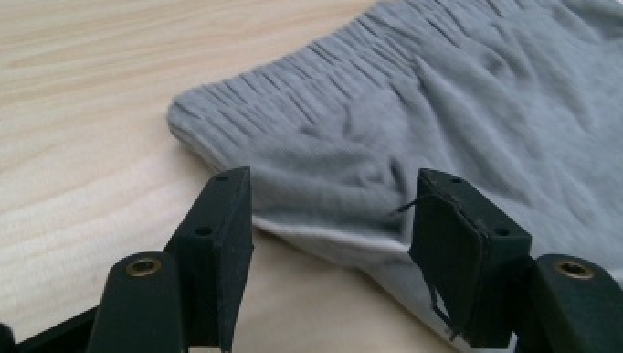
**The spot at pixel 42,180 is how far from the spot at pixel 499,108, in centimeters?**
About 20.5 centimeters.

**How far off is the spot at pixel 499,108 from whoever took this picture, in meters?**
About 0.199 meters.

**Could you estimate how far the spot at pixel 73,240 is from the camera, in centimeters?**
About 13.9 centimeters.

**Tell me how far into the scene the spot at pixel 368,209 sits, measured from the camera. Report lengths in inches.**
About 5.9 inches.

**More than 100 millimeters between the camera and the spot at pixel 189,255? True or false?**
False.

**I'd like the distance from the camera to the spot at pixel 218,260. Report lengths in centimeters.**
About 7.4 centimeters.

